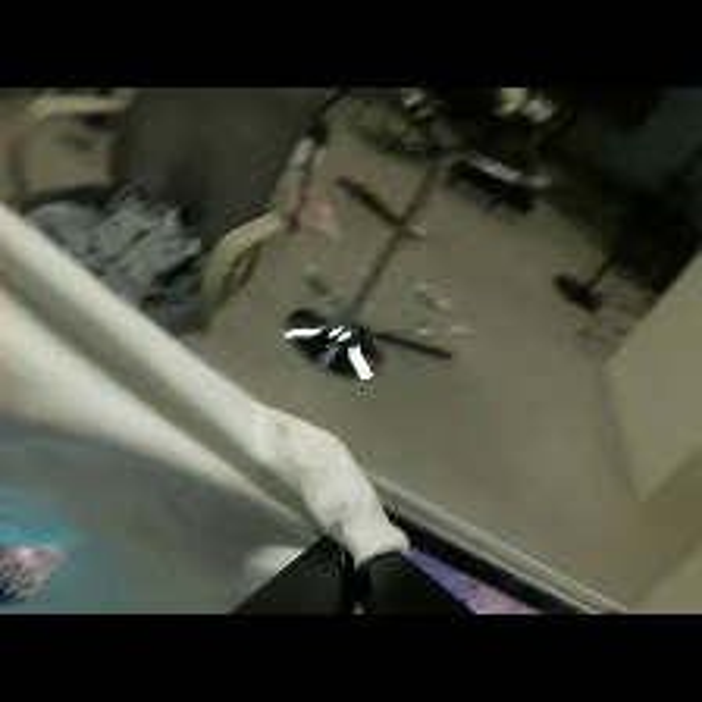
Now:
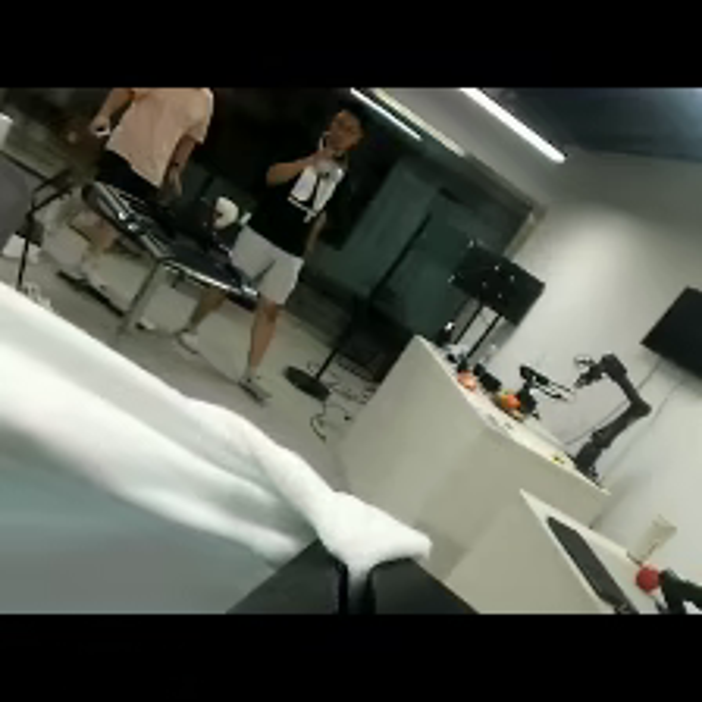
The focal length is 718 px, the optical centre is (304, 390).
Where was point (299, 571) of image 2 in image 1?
on the gripper
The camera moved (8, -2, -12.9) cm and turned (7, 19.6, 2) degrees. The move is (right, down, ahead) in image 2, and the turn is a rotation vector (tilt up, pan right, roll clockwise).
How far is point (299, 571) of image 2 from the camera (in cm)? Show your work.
In image 1: it moves with the camera, so can't triangulate
Estimated depth ~ 15.7 cm
